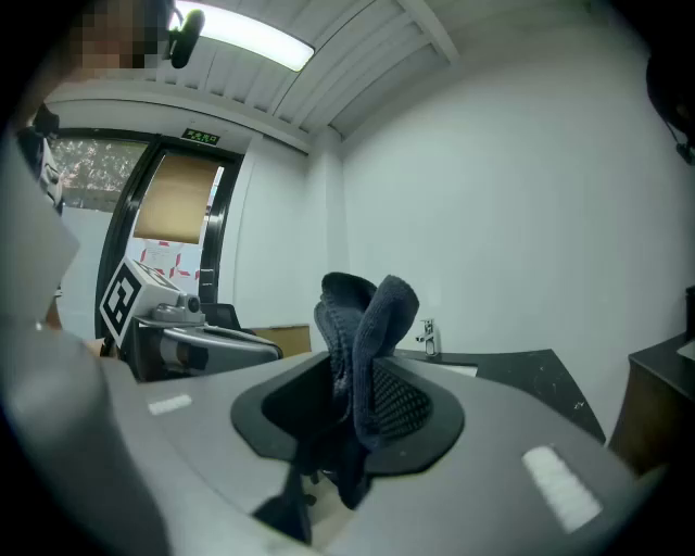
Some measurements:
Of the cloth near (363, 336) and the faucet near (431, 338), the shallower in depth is the cloth.
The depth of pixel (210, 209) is 1016 mm.
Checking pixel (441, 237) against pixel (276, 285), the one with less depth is pixel (441, 237).
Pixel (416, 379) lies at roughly 65 mm from the camera.
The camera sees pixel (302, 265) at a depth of 1209 mm.
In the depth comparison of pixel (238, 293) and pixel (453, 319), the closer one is pixel (453, 319).
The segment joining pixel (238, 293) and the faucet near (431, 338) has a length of 1071 mm.
